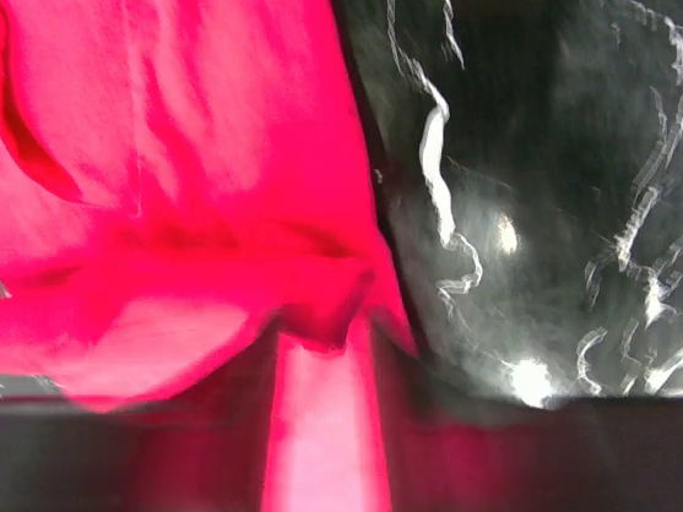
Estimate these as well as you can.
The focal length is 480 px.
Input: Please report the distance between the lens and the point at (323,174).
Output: Somewhere near 16.0cm.
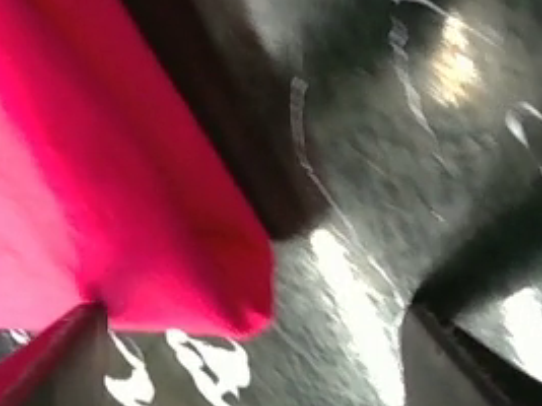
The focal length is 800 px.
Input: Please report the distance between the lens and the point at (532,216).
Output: Somewhere near 12.1cm.
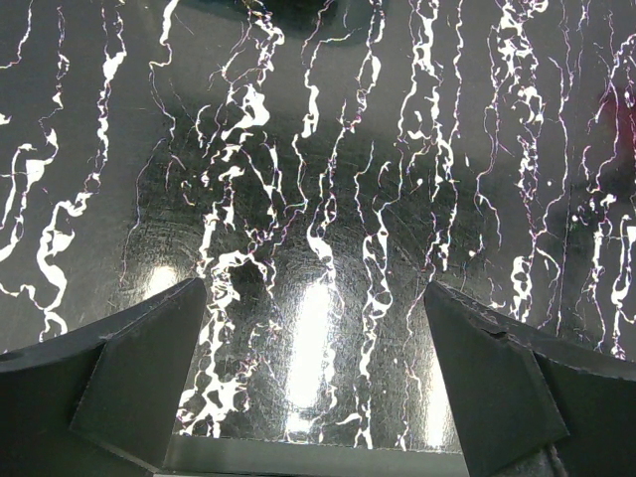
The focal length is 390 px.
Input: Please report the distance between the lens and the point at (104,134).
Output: Somewhere near 32.5cm.
